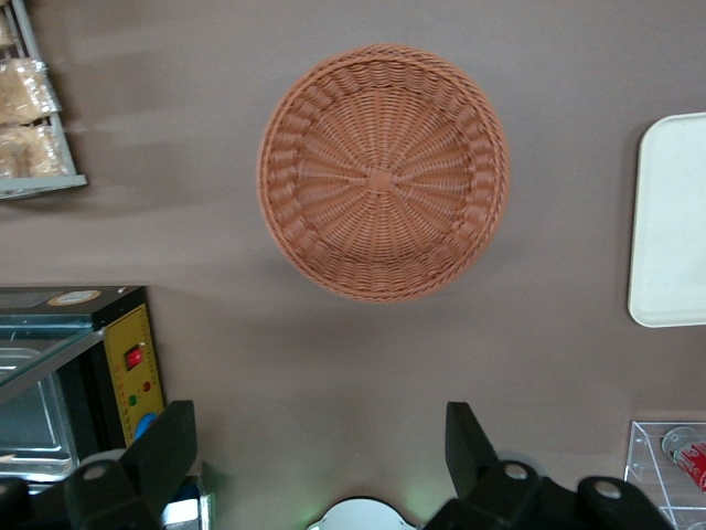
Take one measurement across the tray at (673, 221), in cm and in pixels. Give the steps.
Real span ≈ 26.9 cm
Edge pixels: (666, 117), (666, 327)
Span in the image = 327 - 117 = 210 px
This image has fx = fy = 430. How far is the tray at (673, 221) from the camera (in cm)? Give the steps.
Distance = focal length * real span / span in the image = 430 * 26.9 / 210 = 55.1 cm
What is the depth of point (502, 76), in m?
0.51
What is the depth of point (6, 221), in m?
0.61
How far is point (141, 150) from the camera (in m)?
0.57
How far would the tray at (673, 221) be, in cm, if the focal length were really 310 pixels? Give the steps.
Distance = focal length * real span / span in the image = 310 * 26.9 / 210 = 39.7 cm
